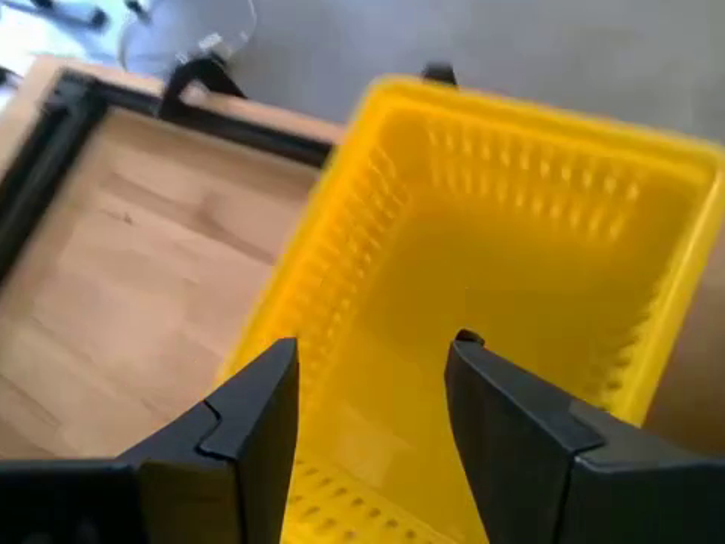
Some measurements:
- Which lies at a shorter distance from the camera: pixel (14, 34) or pixel (432, 123)?
- pixel (432, 123)
- For this image, is pixel (523, 298) less than 38 centimetres away from the camera?
- yes
- Which of these two is further from the camera: pixel (707, 50), pixel (422, 275)?
- pixel (707, 50)
- I need to know which of pixel (568, 432) and pixel (188, 251) is farther from the camera.
- pixel (188, 251)
- Now find how far pixel (432, 123) is from pixel (707, 50).
- 148.2 centimetres
